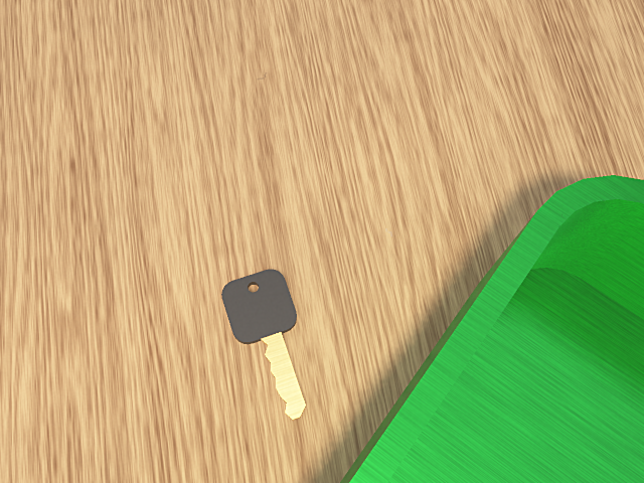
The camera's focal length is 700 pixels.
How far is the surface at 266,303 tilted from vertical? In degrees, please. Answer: 90
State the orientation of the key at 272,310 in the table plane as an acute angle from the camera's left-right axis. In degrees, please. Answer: 71
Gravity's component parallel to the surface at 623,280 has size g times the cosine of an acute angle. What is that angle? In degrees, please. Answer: 0
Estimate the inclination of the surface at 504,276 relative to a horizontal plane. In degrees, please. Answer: 0
